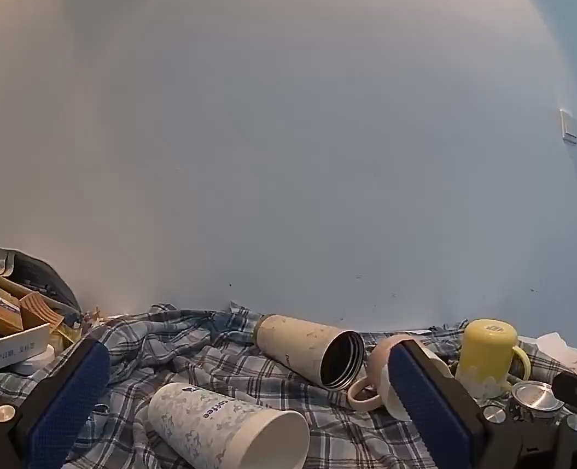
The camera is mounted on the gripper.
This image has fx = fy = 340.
Which is closest to the camera between the spot at [351, 379] and the spot at [13, 92]?
the spot at [351, 379]

Which is closest to the camera between the spot at [9, 236] and the spot at [402, 21]?
the spot at [9, 236]

Say the depth of the spot at [437, 267].
26 in

